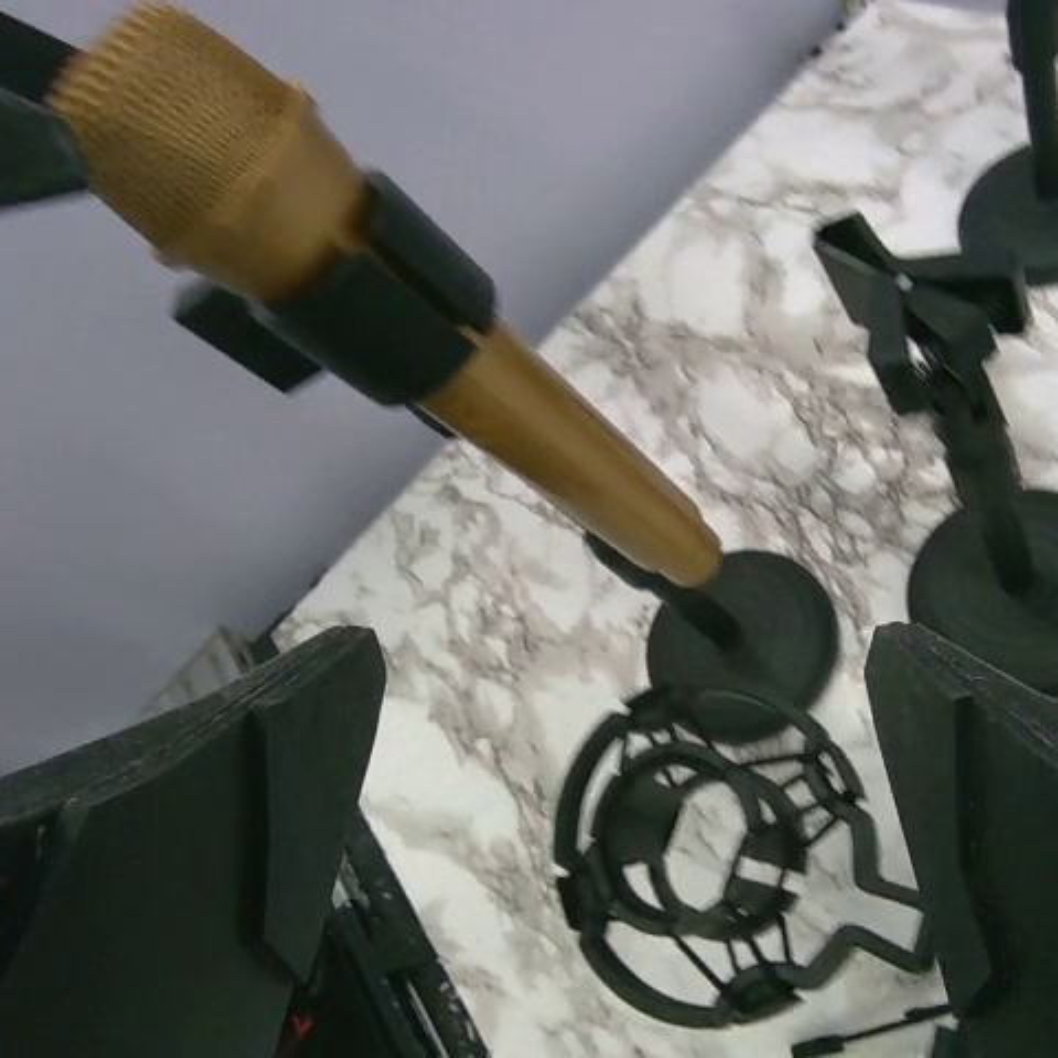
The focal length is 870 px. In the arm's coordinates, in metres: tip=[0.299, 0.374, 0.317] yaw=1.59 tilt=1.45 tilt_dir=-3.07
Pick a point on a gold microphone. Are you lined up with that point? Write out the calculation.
Gold microphone: at (214, 155)
Going straight down, the gripper lands at: (811, 805)
Offset right in the image ≈ -0.061 m
Offset up in the image ≈ 0.094 m
Image right, in the arm's axes = (cos(yaw), sin(yaw)) = (cos(1.59), sin(1.59)) = (-0.019, 1.000)
Image up, in the arm's axes = (-sin(yaw), cos(yaw)) = (-1.000, -0.019)
Move = offset right * image right + offset up * image up = -0.061 * (-0.019, 1.000) + 0.094 * (-1.000, -0.019) = (-0.093, -0.063) m
Goal = tip + move = (0.299, 0.374) + (-0.093, -0.063) = (0.206, 0.311) m
Distance to move = sqrt((-0.093)^2 + (-0.063)^2) = 0.112 m
Lined up (within 0.02 m)? 0.112 >= 0.02, so no
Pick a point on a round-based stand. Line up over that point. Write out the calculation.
Round-based stand: at (1056, 638)
Going straight down, the gripper lands at: (811, 805)
Offset right in the image ≈ 0.075 m
Offset up in the image ≈ 0.107 m
Image right, in the arm's axes = (cos(yaw), sin(yaw)) = (cos(1.59), sin(1.59)) = (-0.019, 1.000)
Image up, in the arm's axes = (-sin(yaw), cos(yaw)) = (-1.000, -0.019)
Move = offset right * image right + offset up * image up = 0.075 * (-0.019, 1.000) + 0.107 * (-1.000, -0.019) = (-0.108, 0.073) m
Goal = tip + move = (0.299, 0.374) + (-0.108, 0.073) = (0.191, 0.447) m
Distance to move = sqrt((-0.108)^2 + 0.073^2) = 0.130 m
Lined up before moving (within 0.02 m)? 0.130 >= 0.02, so no
